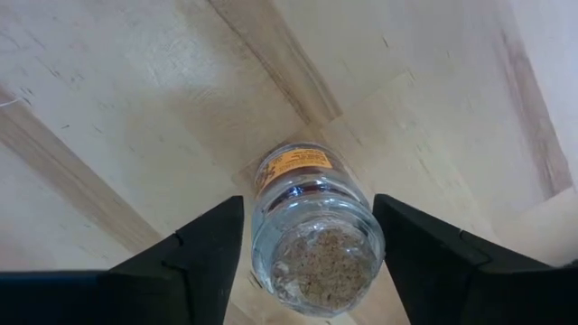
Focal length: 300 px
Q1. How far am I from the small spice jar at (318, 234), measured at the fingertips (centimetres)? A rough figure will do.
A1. ~3 cm

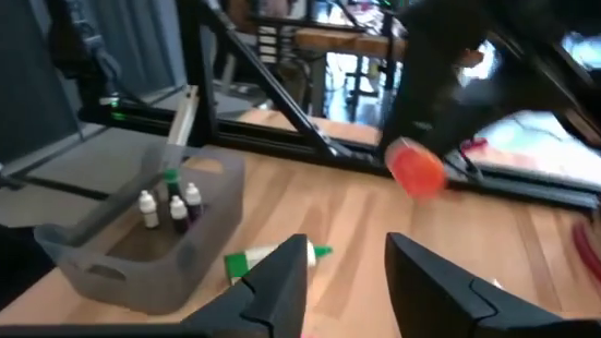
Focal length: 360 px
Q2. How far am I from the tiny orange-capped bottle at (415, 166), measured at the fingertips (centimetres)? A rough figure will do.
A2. ~6 cm

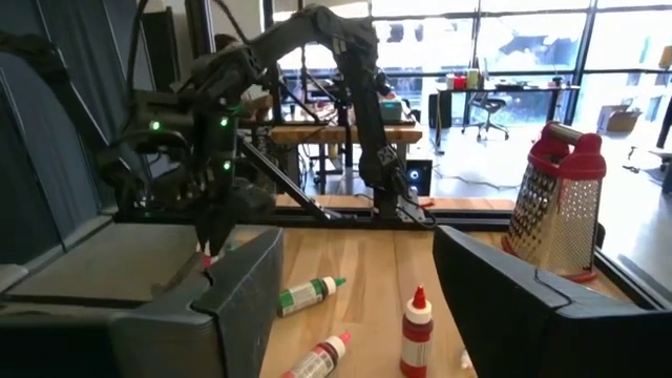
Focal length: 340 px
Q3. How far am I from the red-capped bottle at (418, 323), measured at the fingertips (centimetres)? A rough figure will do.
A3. ~31 cm

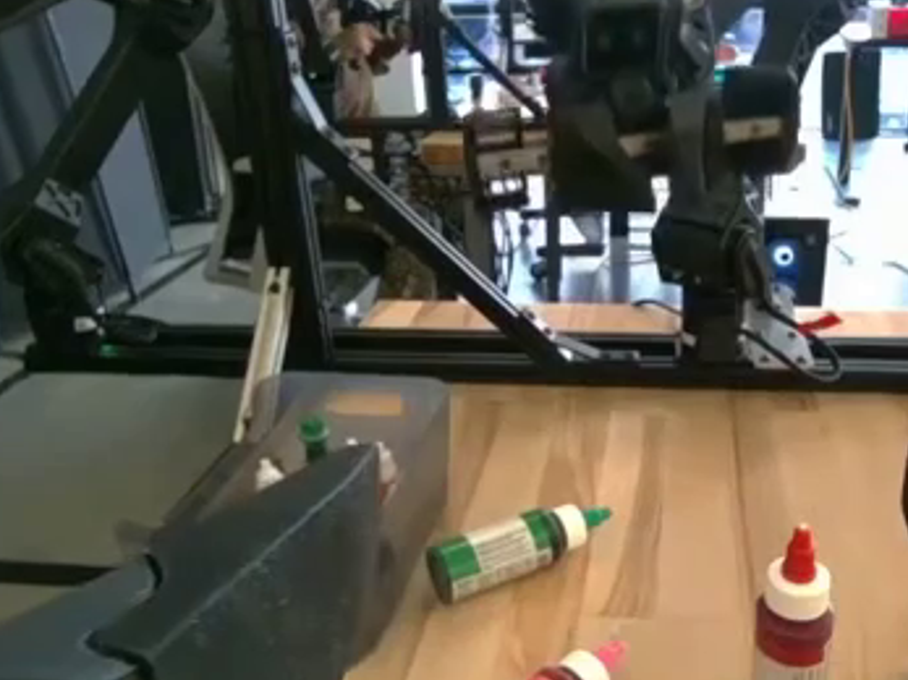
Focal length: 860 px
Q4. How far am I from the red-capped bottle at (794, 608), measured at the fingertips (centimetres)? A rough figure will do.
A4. ~29 cm

